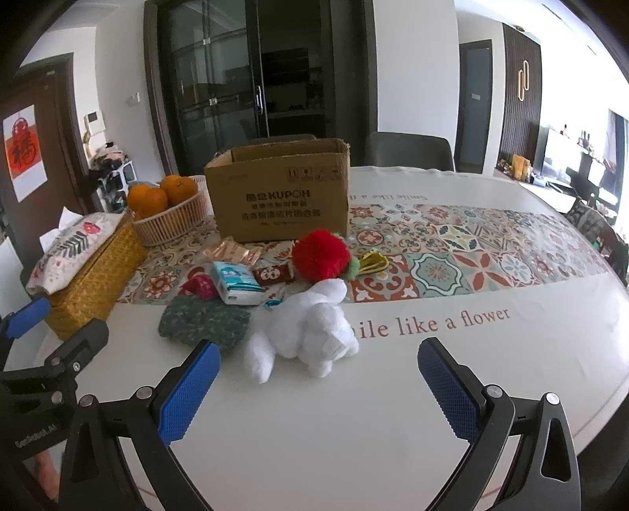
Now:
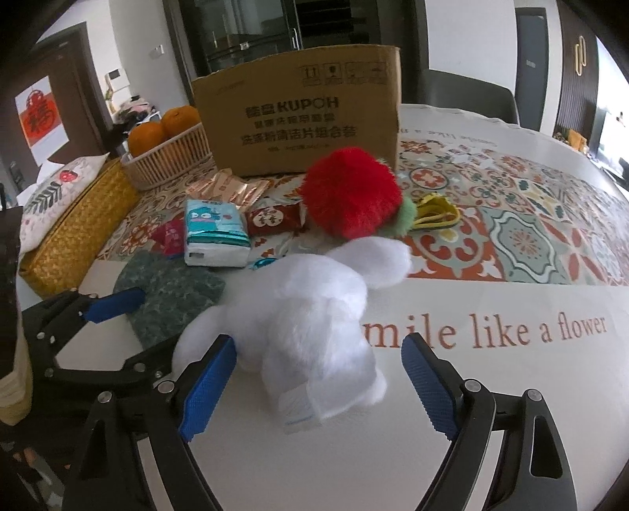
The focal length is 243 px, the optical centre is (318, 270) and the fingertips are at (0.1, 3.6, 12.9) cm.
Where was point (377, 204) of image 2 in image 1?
[337, 263]
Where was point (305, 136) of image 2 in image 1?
[286, 216]
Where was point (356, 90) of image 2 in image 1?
[321, 185]
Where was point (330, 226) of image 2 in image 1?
[311, 278]
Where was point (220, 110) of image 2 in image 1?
[227, 194]
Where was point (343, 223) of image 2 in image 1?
[319, 276]
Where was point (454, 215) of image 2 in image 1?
[385, 263]
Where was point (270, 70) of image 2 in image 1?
[265, 169]
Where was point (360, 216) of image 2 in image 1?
[328, 271]
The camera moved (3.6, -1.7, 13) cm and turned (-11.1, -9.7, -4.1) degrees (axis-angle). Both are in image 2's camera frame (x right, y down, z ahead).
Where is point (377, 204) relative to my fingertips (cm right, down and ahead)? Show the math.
Same point in image 1: (337, 263)
Lens distortion: too large to triangulate
Depth ≈ 16.2 cm
Right of the camera ≈ 4.1 cm
Down from the camera ≈ -4.7 cm
From the fingertips = (right, down, depth) - fingertips = (4.1, -4.7, 16.2) - (0.1, 3.6, 12.9) = (4.0, -8.3, 3.3) cm
Would closing now pinch that exact spot? no
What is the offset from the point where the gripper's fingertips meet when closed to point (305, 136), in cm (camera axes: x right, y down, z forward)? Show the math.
Same point in image 1: (286, 216)
Lens distortion: noticeable, but triangulation still works here
With the camera's turn undone = (286, 216) rotated by (11.1, 9.7, 4.1) degrees = (333, 163)
Parallax in x = 333 - 305 = 28 px
Pixels from centre = 333 - 318 = 15 px
Depth = (focal length × move right - pixels from centre × move ahead) / parallax = (243 × 3.6 - 15 × 13) / 28 = (874.8 - 195) / 28 = 679.8 / 28 = 24.3 cm
Right of the camera ≈ -1.4 cm
Down from the camera ≈ -15.0 cm
From the fingertips = (right, down, depth) - fingertips = (-1.4, -15.0, 24.3) - (0.1, 3.6, 12.9) = (-1.5, -18.6, 11.4) cm
Would closing now pinch that exact spot? no
